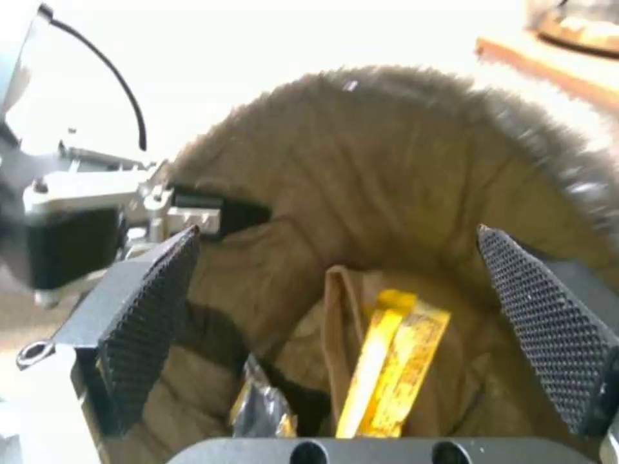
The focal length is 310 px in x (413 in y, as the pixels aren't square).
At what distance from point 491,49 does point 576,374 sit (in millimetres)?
552

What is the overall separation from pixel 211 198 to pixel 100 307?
5.18 inches

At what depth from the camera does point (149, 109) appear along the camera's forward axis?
20.57 inches

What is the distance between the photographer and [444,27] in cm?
52.9

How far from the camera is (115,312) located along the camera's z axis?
2.91 inches

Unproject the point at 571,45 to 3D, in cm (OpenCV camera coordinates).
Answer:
(37.1, -19.7, 43.7)

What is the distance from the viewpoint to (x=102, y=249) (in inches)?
7.22

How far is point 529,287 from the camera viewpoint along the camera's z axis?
94 millimetres

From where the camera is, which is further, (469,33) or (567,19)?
(469,33)

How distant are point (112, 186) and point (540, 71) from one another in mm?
510

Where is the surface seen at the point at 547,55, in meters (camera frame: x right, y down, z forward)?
(0.330, -0.183, 0.427)

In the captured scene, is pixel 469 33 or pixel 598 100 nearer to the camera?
pixel 598 100

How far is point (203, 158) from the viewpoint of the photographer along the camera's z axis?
0.192 m

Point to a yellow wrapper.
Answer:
[394,361]

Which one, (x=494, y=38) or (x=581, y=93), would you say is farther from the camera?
(x=494, y=38)

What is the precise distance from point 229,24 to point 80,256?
0.403 metres

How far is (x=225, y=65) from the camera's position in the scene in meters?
0.500

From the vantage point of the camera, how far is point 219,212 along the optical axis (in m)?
0.203
